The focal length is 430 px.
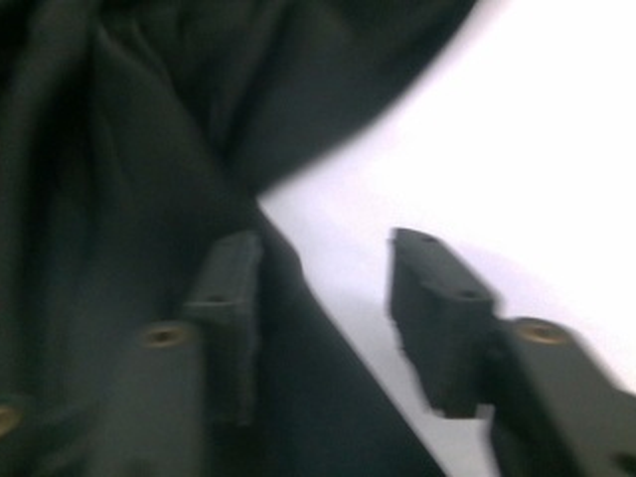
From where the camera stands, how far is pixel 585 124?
159 mm

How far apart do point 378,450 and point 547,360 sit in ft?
0.140

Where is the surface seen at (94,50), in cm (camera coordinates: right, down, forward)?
(-8.3, -7.0, 15.4)

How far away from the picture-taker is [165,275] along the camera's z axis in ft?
0.392

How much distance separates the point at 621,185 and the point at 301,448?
5.17 inches

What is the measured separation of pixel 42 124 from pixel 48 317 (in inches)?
2.63

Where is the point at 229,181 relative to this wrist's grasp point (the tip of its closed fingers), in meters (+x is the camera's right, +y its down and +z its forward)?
(-0.027, -0.024, 0.018)

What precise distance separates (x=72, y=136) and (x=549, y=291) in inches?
6.49

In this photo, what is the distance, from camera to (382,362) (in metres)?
0.102

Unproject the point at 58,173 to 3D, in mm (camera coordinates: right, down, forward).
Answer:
(-90, -22, 142)

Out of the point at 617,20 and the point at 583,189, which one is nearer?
the point at 583,189

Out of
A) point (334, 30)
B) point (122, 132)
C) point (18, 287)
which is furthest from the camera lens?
point (334, 30)

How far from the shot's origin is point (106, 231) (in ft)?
0.419

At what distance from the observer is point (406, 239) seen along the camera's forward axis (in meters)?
0.094

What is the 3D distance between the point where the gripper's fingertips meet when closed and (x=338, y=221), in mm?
34

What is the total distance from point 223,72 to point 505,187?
109mm

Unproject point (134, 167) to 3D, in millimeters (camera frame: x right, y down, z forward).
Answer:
(-58, -22, 132)

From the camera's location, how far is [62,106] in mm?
145

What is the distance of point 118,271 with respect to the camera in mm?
119

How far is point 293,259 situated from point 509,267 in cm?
6.7

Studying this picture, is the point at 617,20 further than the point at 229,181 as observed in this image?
Yes

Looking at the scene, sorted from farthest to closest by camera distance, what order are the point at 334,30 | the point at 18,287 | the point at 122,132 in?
1. the point at 334,30
2. the point at 122,132
3. the point at 18,287

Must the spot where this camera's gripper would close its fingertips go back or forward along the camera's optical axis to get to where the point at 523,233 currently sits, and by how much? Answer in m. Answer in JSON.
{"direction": "forward", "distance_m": 0.027}

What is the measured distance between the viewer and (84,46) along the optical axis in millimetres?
153

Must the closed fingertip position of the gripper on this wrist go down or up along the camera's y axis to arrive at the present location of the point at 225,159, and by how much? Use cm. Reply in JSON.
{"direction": "up", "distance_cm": 3.3}

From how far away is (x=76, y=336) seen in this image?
107 millimetres

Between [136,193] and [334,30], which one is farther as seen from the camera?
[334,30]
